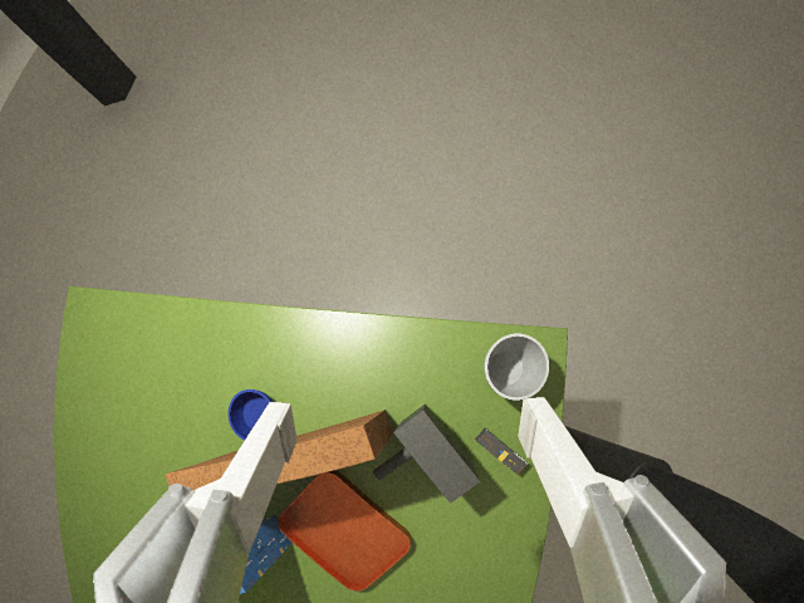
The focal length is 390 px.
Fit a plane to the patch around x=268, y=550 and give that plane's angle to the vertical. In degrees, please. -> 0 degrees.
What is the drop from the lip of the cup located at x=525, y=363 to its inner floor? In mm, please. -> 72mm.
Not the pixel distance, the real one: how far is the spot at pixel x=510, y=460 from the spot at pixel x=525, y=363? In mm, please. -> 132mm.
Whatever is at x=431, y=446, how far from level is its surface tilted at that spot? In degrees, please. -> 0 degrees.
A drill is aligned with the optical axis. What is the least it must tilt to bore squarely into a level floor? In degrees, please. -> 12 degrees.
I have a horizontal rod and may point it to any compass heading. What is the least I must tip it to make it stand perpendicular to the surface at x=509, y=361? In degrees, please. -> 90 degrees.
